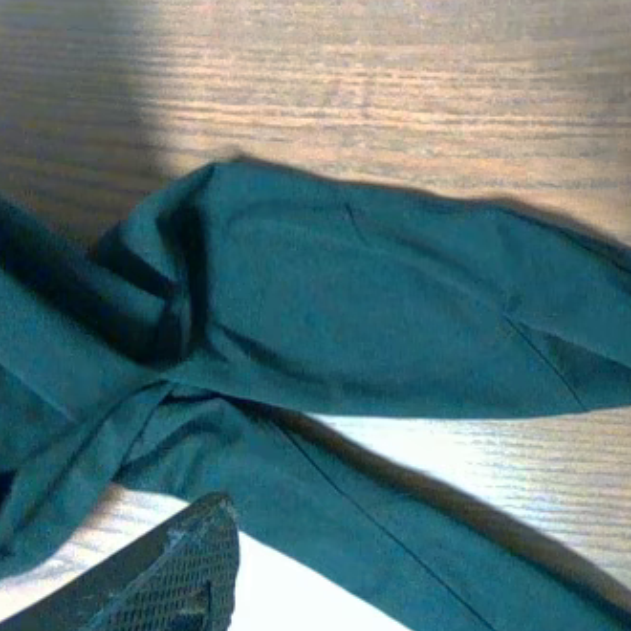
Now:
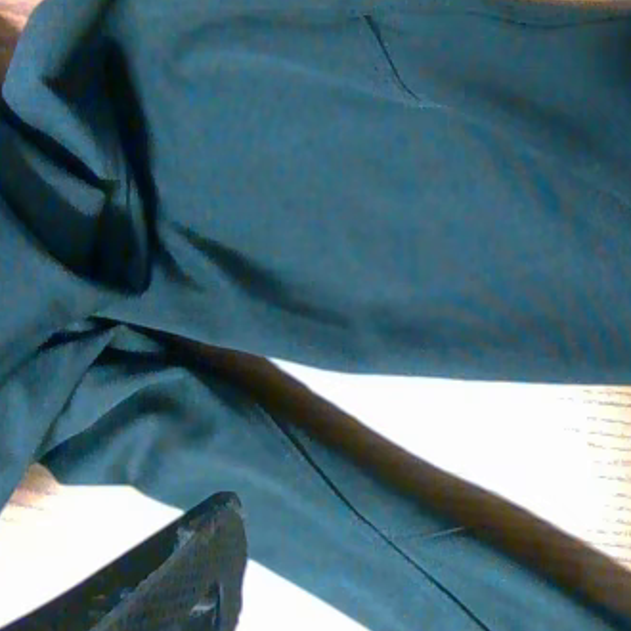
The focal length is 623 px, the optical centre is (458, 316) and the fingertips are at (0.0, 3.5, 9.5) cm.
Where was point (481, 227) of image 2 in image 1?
[408, 323]
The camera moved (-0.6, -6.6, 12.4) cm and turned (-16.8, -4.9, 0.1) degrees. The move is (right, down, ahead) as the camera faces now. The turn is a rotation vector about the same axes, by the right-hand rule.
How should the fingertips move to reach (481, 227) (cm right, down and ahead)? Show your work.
Match in image 1: (408, 323)
Lens distortion: small
Corrected for the turn = (408, 323) rotated by (16.8, 4.9, -0.1) degrees = (461, 136)
Disparity in y = 136 - 227 = -91 px
Pixels from centre = 136 - 316 = -180 px
Depth = (focal length × move down - pixels from centre × move ahead) / disparity = (623 × (-6.6) - (-180) × 12.4) / (-91) = (-4111.8 - (-2232)) / (-91) = -1879.8 / (-91) = 20.7 cm
Right of the camera = (x - centre x) × depth / focal length = (481 - 458) × 20.7 / 623 = 0.8 cm
Down from the camera = (y - centre y) × depth / focal length = (227 - 316) × 20.7 / 623 = -3.0 cm
Offset = (right, down, depth) - fingertips = (0.8, -3.0, 20.7) - (0.0, 3.5, 9.5) = (0.8, -6.5, 11.2) cm
Would the fingertips close on that exact spot? no
